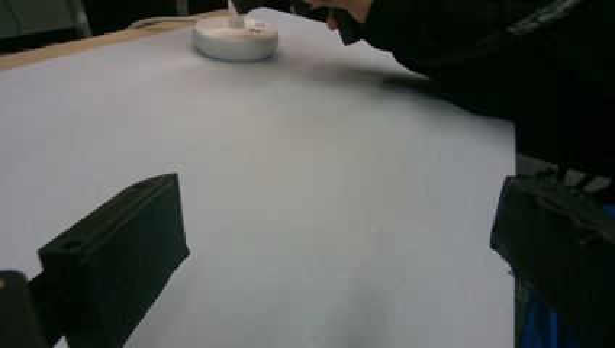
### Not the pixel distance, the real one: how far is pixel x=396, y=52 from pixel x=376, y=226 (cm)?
I'd say 24.3cm.

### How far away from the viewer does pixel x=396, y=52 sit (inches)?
I'd say 14.5in.

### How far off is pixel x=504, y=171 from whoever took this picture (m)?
0.289m or so.

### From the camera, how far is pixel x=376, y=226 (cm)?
I'd say 21.7cm.

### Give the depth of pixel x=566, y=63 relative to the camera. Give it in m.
0.322m, roughly.

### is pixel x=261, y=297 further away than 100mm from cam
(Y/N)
Y.

